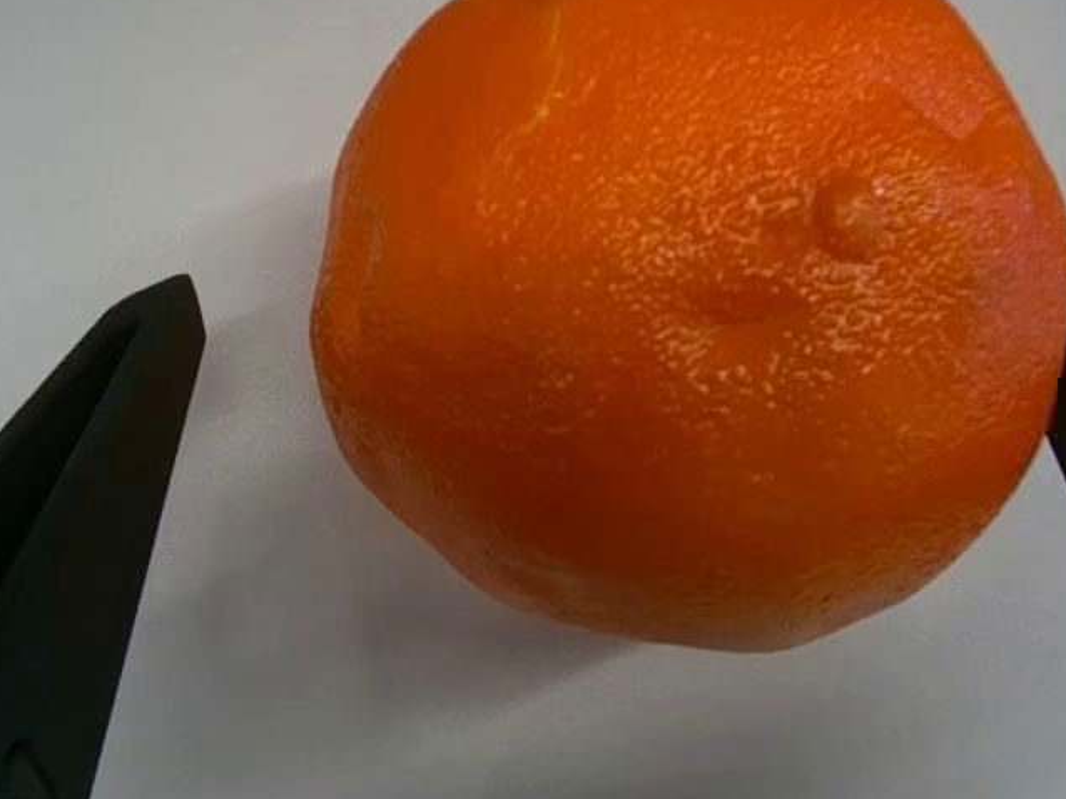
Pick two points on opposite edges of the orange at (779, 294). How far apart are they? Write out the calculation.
True span ≈ 6.2 cm
Endpoints: (329, 220), (1064, 341)
Span in pixels = √((1064 - 329)² + (341 - 220)²) = 745 px
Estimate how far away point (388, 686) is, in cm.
14.4
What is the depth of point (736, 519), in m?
0.080
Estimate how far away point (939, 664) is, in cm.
15.8
